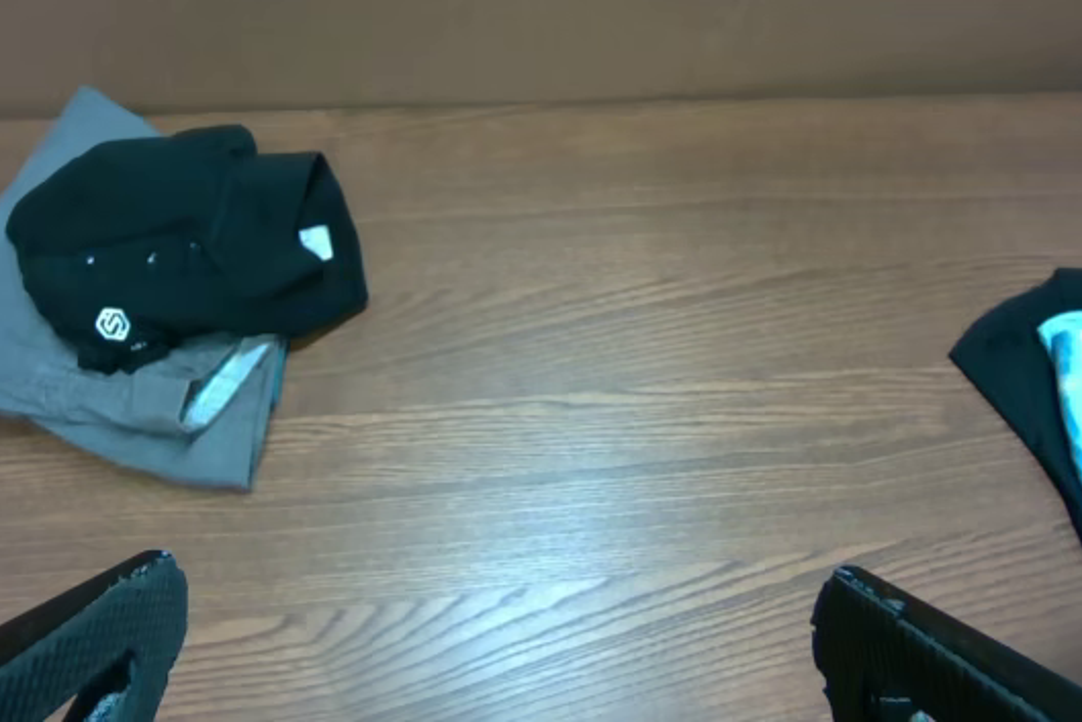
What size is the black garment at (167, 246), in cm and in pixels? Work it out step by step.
Actual span ~ 25.3 cm
Opposite edges: (23, 277), (347, 208)
Span in pixels = sqrt((347 - 23)**2 + (277 - 208)**2) = 331 px
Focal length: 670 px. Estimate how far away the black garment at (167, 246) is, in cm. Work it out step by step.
Distance from the camera = focal length * actual span / span in pixels = 670 * 25.3 / 331 = 51.2 cm
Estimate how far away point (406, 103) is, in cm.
75.5
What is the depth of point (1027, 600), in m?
0.558
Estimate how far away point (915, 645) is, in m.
0.073
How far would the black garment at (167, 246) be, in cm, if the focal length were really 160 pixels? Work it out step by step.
Distance from the camera = focal length * actual span / span in pixels = 160 * 25.3 / 331 = 12.2 cm
